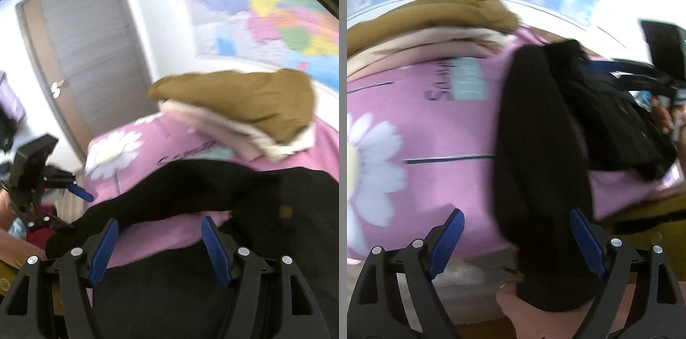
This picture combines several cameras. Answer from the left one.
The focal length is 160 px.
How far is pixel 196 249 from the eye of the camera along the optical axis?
186mm

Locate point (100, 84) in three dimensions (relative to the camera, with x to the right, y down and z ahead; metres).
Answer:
(-0.573, -0.735, 1.131)

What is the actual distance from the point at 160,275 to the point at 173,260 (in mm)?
26

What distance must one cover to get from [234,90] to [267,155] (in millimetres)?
138

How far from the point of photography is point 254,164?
0.271 metres

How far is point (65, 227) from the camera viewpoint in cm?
20.9

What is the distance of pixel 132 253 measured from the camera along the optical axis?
0.656 ft

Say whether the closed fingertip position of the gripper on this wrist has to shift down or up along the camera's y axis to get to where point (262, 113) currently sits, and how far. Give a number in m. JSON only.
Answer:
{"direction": "up", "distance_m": 0.137}

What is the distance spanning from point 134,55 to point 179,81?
1.054m

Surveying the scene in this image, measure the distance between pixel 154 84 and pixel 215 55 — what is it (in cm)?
30.5

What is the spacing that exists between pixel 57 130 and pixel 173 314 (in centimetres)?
158.6

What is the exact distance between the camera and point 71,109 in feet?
3.812

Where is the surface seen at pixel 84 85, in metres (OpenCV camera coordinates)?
(-0.701, -0.731, 1.083)

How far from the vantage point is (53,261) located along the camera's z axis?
0.200 ft

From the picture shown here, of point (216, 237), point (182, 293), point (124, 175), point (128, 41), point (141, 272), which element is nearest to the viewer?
point (216, 237)

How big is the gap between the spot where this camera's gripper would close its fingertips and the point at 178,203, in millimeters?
102

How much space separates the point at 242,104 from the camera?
0.240 metres

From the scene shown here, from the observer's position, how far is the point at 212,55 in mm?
521

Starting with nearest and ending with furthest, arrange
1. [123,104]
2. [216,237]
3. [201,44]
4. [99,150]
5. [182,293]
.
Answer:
[216,237]
[182,293]
[99,150]
[201,44]
[123,104]

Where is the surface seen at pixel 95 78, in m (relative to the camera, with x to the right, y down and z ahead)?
(-0.603, -0.781, 1.081)

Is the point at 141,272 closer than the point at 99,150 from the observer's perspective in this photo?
Yes

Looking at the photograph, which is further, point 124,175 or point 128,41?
point 128,41

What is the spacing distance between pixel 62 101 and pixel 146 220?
1.416m

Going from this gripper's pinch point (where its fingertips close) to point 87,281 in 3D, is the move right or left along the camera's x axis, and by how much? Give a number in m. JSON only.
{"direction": "left", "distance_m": 0.030}

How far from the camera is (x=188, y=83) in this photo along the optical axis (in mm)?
347

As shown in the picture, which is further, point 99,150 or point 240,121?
point 99,150

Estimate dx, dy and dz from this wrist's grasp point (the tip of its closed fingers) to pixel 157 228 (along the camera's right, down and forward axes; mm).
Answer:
(-9, 42, 96)
